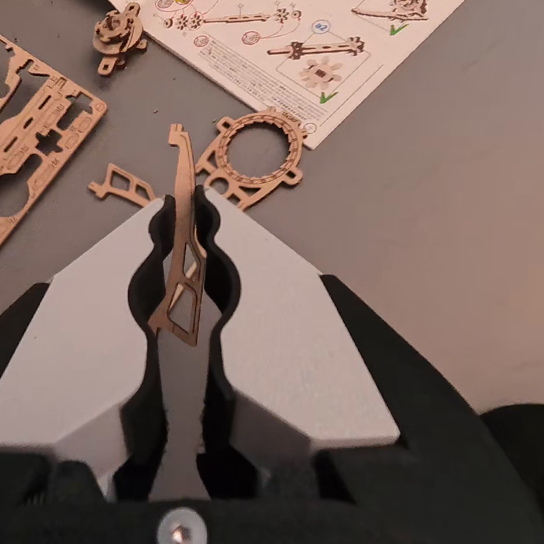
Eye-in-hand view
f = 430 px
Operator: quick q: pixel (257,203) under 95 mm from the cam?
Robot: No
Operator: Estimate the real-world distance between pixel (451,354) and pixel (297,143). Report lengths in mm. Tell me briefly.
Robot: Approximately 112 mm.
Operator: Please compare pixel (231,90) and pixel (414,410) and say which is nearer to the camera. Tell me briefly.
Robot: It looks like pixel (414,410) is nearer.
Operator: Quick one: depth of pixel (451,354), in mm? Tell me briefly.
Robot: The camera is 189 mm from pixel (451,354).
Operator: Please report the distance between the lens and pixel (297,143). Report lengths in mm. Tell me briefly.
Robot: The camera is 214 mm from pixel (297,143).
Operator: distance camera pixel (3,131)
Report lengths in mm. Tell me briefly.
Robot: It's 217 mm away.
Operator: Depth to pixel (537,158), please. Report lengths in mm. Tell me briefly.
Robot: About 210 mm from the camera.
